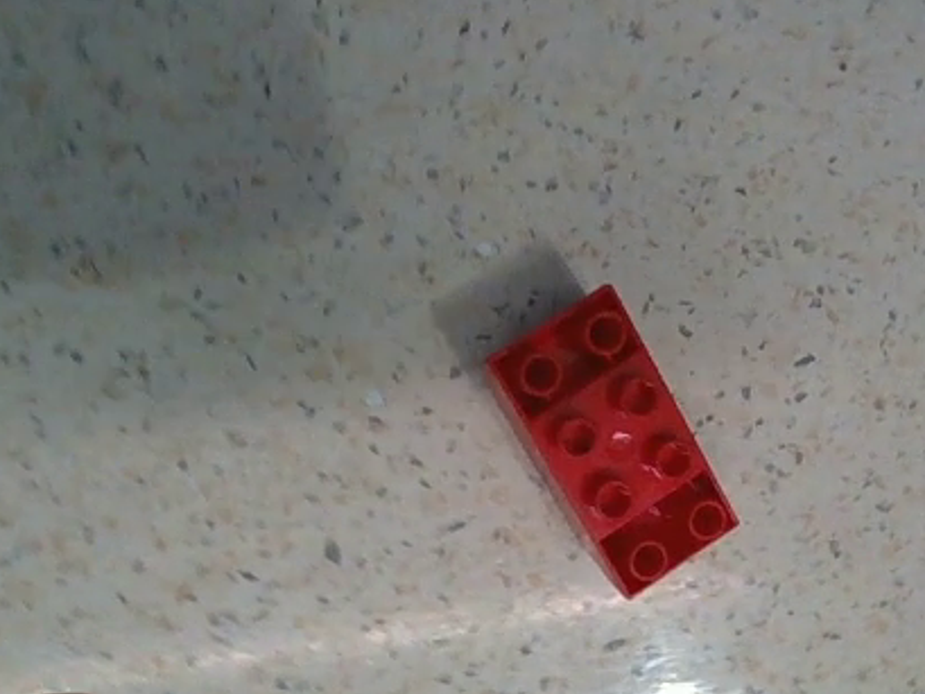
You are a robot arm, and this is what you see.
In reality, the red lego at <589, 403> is 0.03 metres wide.
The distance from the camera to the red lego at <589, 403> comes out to 0.19 metres.
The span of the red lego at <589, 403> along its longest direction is 0.06 metres.
